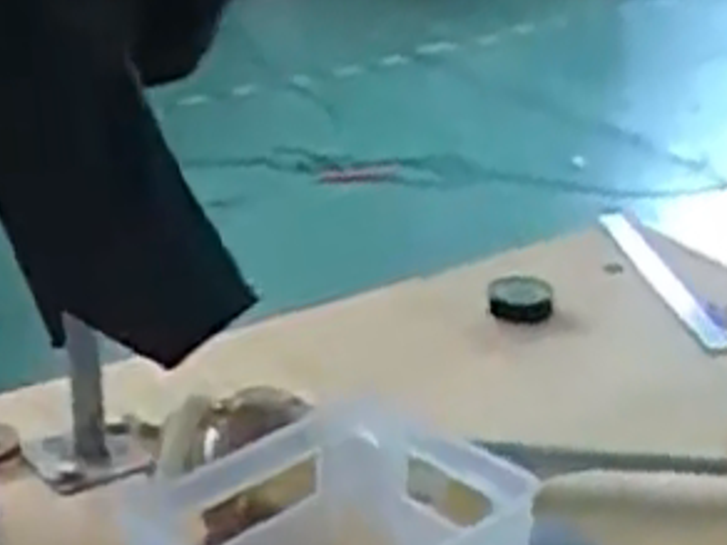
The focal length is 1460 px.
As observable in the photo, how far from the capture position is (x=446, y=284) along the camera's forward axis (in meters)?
1.307

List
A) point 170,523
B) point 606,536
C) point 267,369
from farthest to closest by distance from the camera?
point 267,369 > point 606,536 > point 170,523

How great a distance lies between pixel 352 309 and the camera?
1.265 metres

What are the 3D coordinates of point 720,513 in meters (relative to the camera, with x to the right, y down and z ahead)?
(0.260, 0.176, 1.059)

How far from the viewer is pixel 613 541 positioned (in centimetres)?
100.7

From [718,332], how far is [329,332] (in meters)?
0.358

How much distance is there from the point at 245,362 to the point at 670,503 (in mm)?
369

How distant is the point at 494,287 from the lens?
1.282 m

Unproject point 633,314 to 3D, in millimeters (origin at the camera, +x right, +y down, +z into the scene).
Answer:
(238, 37, 1285)

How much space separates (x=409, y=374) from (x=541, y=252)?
229 mm

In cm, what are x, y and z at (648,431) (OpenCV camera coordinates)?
(25.0, 14.0, 127.3)

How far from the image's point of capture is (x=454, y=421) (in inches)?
49.96

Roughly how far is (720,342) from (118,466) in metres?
0.557

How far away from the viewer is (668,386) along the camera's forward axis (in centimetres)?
127.3

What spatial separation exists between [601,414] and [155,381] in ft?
1.283

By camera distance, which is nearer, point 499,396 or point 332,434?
point 332,434

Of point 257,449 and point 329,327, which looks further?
point 329,327

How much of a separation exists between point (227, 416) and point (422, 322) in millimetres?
337

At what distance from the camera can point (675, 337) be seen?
128.3 centimetres

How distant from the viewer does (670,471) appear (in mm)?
1085

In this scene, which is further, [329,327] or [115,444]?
[329,327]

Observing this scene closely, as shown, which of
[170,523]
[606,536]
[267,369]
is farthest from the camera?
[267,369]

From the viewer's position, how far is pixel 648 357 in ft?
4.197
